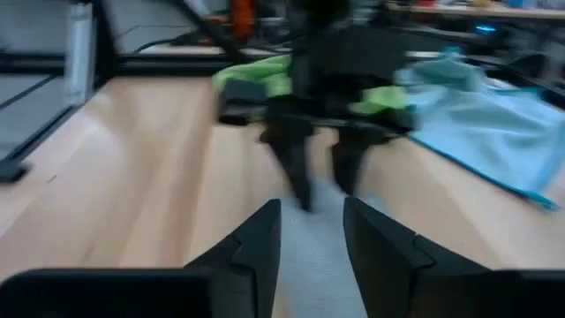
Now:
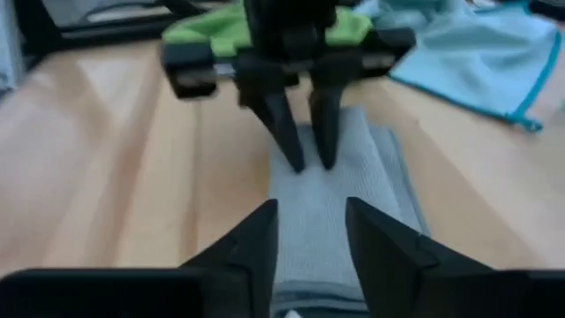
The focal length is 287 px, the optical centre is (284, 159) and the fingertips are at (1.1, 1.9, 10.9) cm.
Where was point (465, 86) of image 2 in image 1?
[486, 159]
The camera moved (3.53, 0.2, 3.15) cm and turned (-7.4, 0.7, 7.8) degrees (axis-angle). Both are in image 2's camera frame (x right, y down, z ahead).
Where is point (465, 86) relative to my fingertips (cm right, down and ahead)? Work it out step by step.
In image 1: (486, 159)
Lens distortion: small
With the camera's turn undone = (486, 159) rotated by (7.4, -0.7, -7.8) degrees = (479, 95)
Parallax in x = 479 − 465 = 14 px
Pixels from centre = 479 − 284 = 195 px
Depth = (focal length × move right − pixels from centre × move ahead) ÷ parallax = (287 × 3.53 − 195 × 3.15) ÷ 14 = (1013.11 − 614.25) ÷ 14 = 398.86 ÷ 14 = 28.5 cm
Right of the camera ≈ 18.2 cm
Down from the camera ≈ -7.4 cm
Offset = (right, down, depth) − fingertips = (18.2, -7.4, 28.5) − (1.1, 1.9, 10.9) = (17.1, -9.3, 17.6) cm
Between the fingers? no
